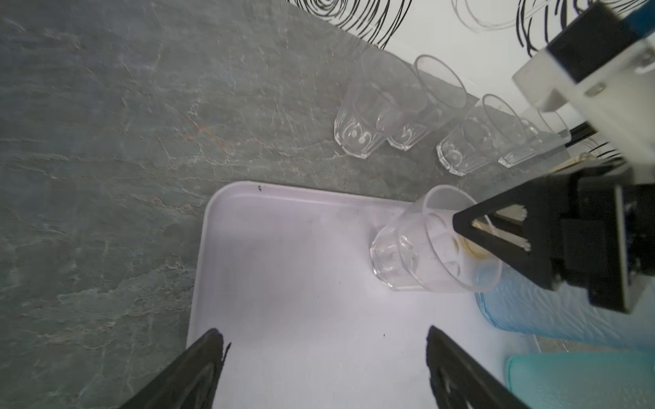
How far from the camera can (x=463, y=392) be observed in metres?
0.069

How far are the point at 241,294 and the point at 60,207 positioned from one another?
5.63 inches

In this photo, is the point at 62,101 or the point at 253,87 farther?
the point at 253,87

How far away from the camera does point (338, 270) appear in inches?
9.06

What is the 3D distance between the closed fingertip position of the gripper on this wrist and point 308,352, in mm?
117

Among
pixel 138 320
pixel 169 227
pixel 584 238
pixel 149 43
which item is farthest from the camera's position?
pixel 149 43

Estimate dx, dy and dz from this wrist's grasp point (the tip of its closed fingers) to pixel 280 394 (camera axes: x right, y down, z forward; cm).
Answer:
(-3.4, 8.1, 7.9)

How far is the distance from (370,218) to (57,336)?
0.263 m

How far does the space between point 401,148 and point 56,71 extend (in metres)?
0.382

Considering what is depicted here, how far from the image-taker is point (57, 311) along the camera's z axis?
0.147m

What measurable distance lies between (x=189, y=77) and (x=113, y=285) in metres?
0.205

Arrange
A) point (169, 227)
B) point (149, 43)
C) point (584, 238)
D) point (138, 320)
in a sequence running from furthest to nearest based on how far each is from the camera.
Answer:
point (149, 43) → point (169, 227) → point (138, 320) → point (584, 238)

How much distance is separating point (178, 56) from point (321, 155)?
0.189 m

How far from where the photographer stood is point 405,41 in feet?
1.554

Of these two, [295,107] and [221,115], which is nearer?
[221,115]

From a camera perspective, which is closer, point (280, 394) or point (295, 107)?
point (280, 394)

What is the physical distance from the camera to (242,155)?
24.0cm

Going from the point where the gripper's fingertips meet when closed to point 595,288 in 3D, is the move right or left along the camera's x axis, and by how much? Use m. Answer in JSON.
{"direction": "right", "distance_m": 0.142}

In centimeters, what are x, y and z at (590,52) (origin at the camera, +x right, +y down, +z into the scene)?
(14.1, -7.7, 12.2)

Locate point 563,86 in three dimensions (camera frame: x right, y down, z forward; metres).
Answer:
(0.137, -0.066, 0.133)

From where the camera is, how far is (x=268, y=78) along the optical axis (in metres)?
0.297

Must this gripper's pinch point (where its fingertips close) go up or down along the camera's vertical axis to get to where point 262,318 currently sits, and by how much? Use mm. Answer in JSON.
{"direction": "down", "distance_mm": 34}

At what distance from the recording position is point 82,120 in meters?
0.195

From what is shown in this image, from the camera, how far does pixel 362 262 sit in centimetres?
24.4

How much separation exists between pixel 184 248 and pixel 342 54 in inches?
14.38

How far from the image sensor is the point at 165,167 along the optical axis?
0.676ft

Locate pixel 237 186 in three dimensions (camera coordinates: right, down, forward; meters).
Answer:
(-0.081, -0.018, 0.211)
